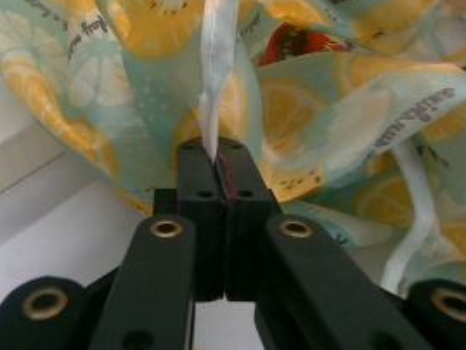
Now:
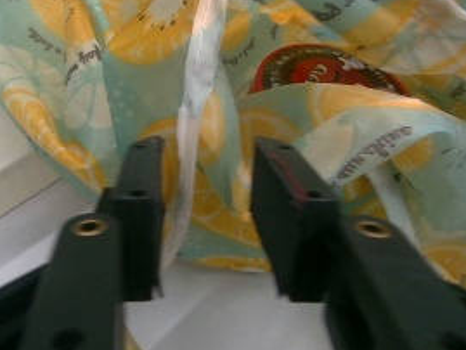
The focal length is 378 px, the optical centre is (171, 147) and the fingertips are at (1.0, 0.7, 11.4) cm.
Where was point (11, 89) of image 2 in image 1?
[9, 60]
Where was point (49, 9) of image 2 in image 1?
out of view
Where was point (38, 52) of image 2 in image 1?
[36, 19]
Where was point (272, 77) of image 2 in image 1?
[286, 48]
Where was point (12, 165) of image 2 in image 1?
[11, 139]
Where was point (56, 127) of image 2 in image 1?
[59, 104]
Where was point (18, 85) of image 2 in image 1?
[17, 57]
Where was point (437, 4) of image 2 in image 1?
out of view
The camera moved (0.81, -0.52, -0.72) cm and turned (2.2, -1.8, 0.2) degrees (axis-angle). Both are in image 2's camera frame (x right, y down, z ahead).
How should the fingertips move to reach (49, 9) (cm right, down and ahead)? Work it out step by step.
Same point in image 1: out of view, so can't triangulate
Depth by eye ≈ 17.0 cm
Right of the camera = (x − centre x) × depth ÷ focal length = (49 − 171) × 17.0 ÷ 378 = -5.5 cm
Down from the camera = (y − centre y) × depth ÷ focal length = (9 − 147) × 17.0 ÷ 378 = -6.2 cm
From the fingertips = (right, down, depth) − fingertips = (-5.5, -6.2, 17.0) − (1.0, 0.7, 11.4) = (-6.5, -6.9, 5.6) cm
Would closing now pinch that exact spot? no
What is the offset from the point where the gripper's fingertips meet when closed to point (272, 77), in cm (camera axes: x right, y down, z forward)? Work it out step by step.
Same point in image 1: (286, 48)
Lens distortion: small
With the camera's turn undone = (286, 48) rotated by (-2.2, 1.8, -0.2) degrees = (298, 62)
Disparity in x = 298 − 272 = 26 px
Pixels from centre = 298 − 171 = 127 px
Depth = (focal length × move right − pixels from centre × move ahead) ÷ disparity = (378 × 0.81 − 127 × (-0.72)) ÷ 26 = (306.18 − (-91.44)) ÷ 26 = 397.62 ÷ 26 = 15.3 cm
Right of the camera = (x − centre x) × depth ÷ focal length = (272 − 171) × 15.3 ÷ 378 = 4.1 cm
Down from the camera = (y − centre y) × depth ÷ focal length = (77 − 147) × 15.3 ÷ 378 = -2.8 cm
From the fingertips = (right, down, depth) − fingertips = (4.1, -2.8, 15.3) − (1.0, 0.7, 11.4) = (3.1, -3.5, 3.9) cm
Would closing now pinch that exact spot? no
